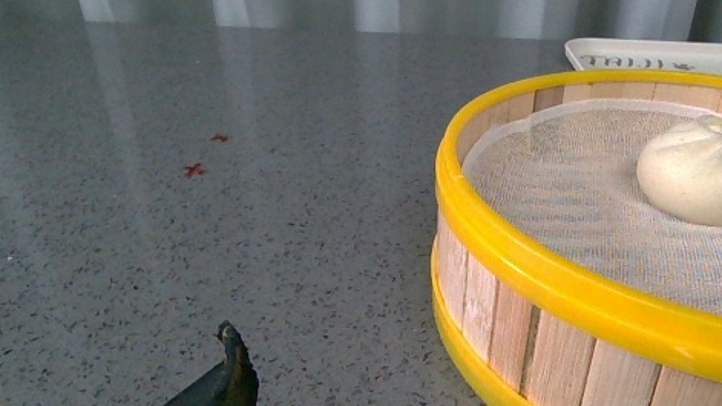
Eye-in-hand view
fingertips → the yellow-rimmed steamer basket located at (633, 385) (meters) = 0.074
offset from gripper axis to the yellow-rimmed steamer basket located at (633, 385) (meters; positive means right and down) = [0.040, 0.044]
